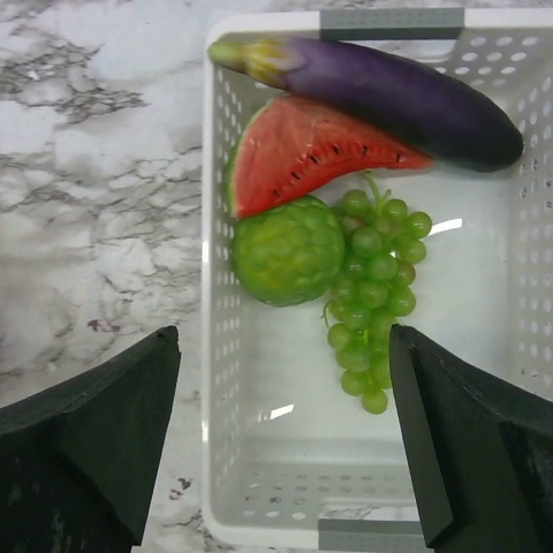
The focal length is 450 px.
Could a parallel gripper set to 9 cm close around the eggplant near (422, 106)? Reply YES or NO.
YES.
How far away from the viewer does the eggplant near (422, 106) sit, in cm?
25.8 cm.
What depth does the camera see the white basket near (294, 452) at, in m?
0.328 m.
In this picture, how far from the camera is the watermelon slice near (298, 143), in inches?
10.8 in.
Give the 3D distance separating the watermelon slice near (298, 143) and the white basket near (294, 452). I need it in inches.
8.5 in.
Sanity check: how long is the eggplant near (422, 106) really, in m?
0.175 m.
